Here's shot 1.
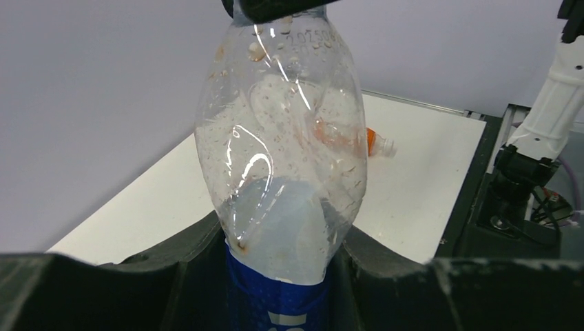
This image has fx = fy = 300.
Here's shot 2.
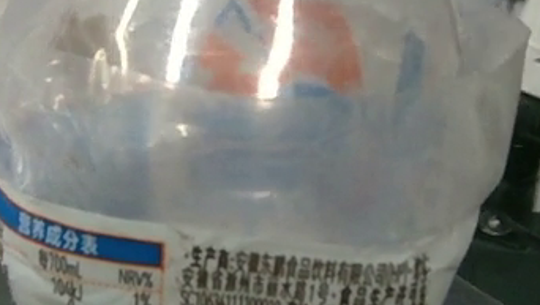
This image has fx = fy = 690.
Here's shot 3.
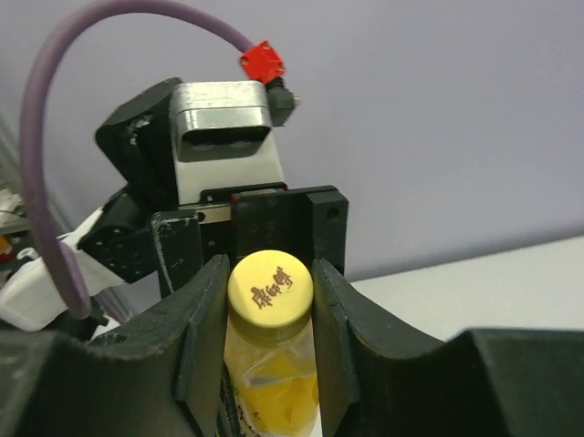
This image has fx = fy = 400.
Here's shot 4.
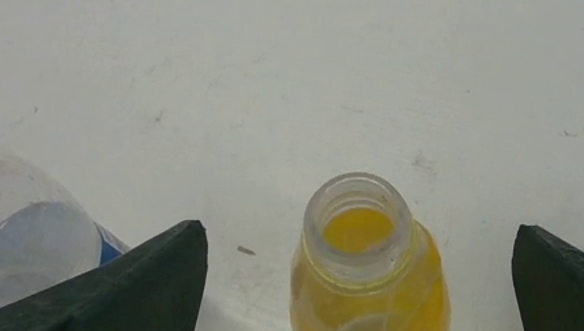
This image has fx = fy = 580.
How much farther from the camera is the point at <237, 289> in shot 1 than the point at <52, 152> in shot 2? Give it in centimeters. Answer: 3.1 centimeters
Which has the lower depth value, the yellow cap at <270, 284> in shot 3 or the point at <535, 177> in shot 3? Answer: the yellow cap at <270, 284> in shot 3
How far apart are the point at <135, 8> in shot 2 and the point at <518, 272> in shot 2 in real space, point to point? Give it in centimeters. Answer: 62.8 centimeters
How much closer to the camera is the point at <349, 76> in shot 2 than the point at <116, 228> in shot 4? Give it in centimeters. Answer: 34.3 centimeters
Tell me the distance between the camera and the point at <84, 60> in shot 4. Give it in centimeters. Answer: 47.3 centimeters
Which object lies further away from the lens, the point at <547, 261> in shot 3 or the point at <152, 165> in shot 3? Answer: the point at <547, 261> in shot 3
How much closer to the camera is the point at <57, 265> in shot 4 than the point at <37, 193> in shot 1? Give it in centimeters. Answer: 39.3 centimeters
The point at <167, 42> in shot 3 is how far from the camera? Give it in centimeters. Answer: 50.8 centimeters
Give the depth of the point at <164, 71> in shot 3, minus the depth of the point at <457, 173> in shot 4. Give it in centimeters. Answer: 15.7 centimeters
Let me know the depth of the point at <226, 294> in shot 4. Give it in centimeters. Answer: 36.8 centimeters
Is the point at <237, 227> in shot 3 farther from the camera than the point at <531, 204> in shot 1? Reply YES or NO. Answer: NO
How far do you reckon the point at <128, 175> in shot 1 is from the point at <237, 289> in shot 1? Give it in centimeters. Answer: 77.9 centimeters
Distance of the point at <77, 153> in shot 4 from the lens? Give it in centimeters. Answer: 43.5 centimeters
